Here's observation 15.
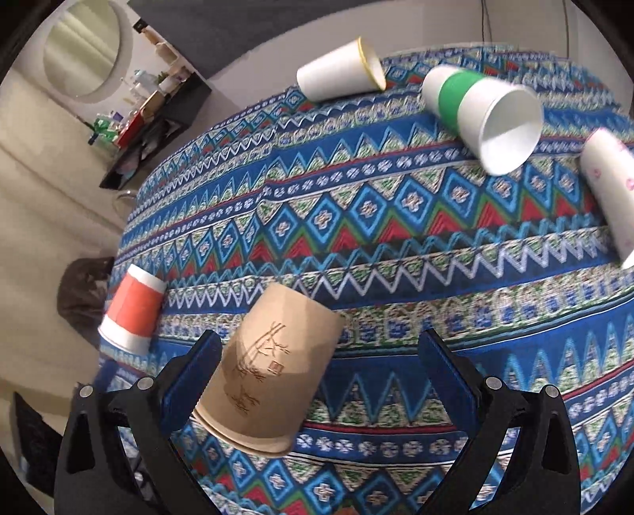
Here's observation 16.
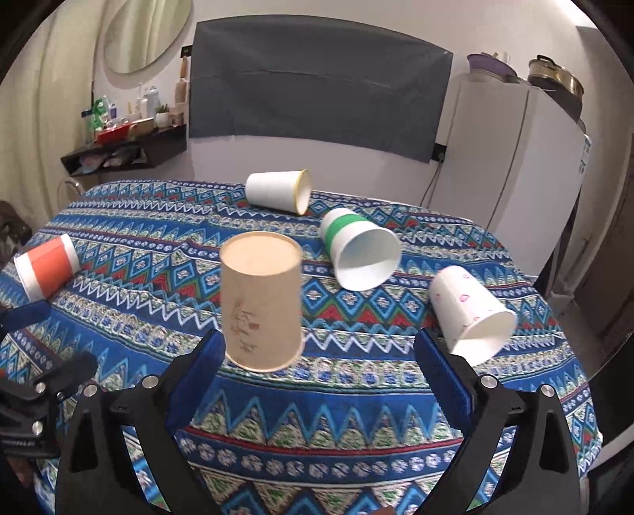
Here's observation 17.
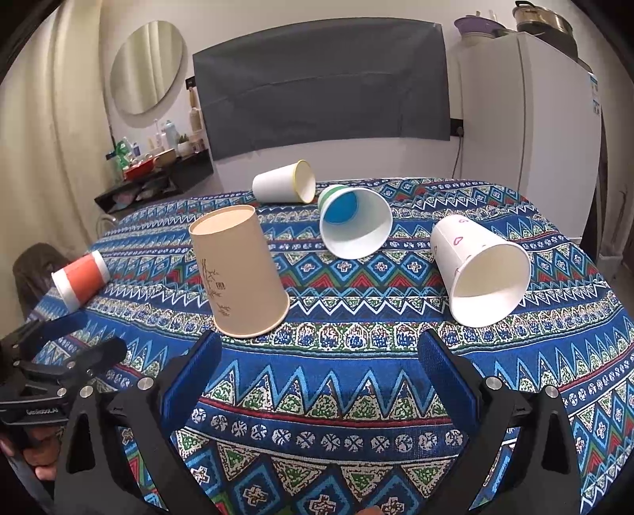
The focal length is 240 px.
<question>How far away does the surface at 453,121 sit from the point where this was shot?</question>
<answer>Approx. 85.5 centimetres.</answer>
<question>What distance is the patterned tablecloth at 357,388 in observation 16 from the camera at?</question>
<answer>Approx. 17.2 centimetres.</answer>
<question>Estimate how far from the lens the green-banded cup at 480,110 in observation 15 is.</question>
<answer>Approx. 10.4 centimetres.</answer>
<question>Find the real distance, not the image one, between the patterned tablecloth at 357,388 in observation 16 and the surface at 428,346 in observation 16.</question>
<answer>Approx. 10.0 centimetres.</answer>
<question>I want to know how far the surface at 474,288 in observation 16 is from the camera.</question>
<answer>Approx. 19.4 centimetres.</answer>
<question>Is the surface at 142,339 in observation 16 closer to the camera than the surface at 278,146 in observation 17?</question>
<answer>Yes.</answer>
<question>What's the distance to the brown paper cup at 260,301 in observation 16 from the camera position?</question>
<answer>Approx. 13.8 centimetres.</answer>
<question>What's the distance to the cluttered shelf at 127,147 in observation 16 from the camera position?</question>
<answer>Approx. 71.6 centimetres.</answer>
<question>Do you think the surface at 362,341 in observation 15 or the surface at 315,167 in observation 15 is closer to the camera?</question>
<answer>The surface at 362,341 in observation 15.</answer>
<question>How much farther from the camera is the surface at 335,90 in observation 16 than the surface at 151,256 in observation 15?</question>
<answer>52.7 centimetres.</answer>
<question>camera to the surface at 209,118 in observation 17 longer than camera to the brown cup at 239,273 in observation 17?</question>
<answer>Yes.</answer>
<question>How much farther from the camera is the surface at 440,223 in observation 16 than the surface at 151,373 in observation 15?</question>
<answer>21.8 centimetres.</answer>
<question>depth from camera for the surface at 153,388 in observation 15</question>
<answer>Approx. 6.1 centimetres.</answer>
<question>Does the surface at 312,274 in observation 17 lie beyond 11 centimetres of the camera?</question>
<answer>Yes.</answer>
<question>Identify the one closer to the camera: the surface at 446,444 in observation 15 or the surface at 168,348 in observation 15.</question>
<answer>The surface at 446,444 in observation 15.</answer>
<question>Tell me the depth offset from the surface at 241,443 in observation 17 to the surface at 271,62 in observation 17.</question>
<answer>Approx. 66.9 centimetres.</answer>
